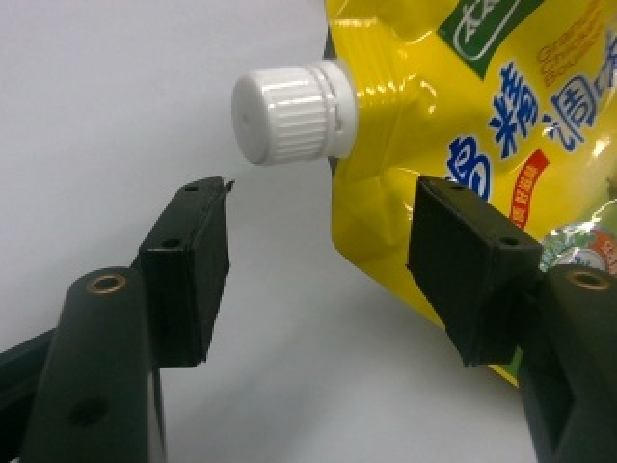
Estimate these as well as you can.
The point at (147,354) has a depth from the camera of 59 mm.
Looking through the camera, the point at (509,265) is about 77 mm away.
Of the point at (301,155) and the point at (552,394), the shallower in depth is the point at (552,394).
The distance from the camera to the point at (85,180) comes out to 164 mm.
